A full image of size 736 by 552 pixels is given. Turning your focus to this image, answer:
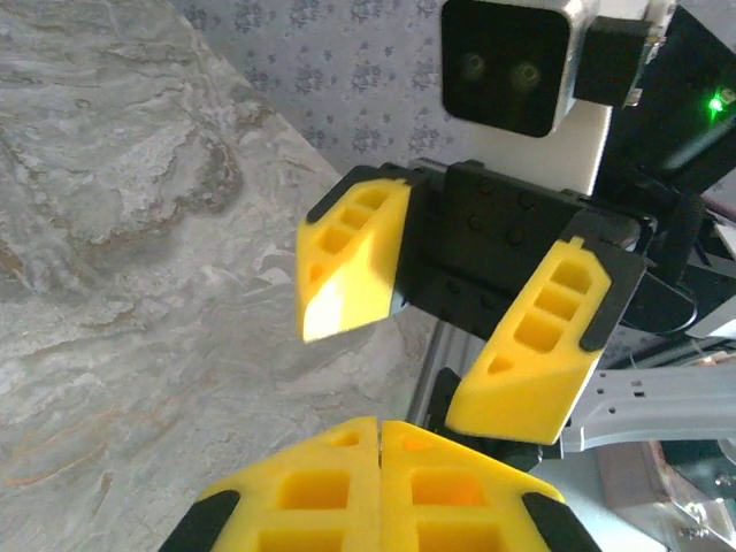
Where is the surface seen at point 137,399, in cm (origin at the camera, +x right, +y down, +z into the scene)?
(-16.3, 8.8, 31.9)

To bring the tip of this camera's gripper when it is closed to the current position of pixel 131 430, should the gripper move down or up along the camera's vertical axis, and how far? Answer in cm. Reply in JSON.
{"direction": "down", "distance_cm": 7.1}

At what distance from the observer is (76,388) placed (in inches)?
11.69

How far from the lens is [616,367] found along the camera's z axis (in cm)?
64.5

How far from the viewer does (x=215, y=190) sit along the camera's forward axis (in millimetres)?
461

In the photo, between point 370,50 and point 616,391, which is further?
point 370,50

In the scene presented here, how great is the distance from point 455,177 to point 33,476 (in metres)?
0.291

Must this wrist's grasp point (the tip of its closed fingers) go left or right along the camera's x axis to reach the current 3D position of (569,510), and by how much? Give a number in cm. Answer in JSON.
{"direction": "right", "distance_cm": 2.4}

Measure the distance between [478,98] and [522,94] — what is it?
0.041 feet

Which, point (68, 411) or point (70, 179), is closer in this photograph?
point (68, 411)

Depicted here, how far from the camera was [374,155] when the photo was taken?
617mm

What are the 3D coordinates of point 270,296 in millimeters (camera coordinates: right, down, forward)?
(-93, 20, 444)

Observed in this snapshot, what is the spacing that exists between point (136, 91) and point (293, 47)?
0.214 m

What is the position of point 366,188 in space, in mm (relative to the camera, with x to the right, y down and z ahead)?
(0, -31, 157)

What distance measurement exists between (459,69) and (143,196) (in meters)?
0.354

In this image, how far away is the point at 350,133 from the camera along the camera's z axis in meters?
0.612

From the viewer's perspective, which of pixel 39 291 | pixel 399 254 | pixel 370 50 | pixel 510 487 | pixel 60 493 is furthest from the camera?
pixel 370 50

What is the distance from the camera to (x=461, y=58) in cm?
12.6

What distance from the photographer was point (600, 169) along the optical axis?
190 millimetres

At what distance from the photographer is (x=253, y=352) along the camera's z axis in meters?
0.401

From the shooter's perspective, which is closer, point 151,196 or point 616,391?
point 616,391

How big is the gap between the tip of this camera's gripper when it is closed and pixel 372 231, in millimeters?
71

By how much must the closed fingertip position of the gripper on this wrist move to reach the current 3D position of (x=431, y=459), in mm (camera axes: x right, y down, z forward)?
(9, -5, -21)

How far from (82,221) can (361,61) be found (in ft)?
1.228

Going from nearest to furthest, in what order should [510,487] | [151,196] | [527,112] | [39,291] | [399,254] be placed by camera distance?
[510,487], [527,112], [399,254], [39,291], [151,196]

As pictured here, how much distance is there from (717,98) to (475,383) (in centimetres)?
15.0

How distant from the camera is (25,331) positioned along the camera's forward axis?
293 millimetres
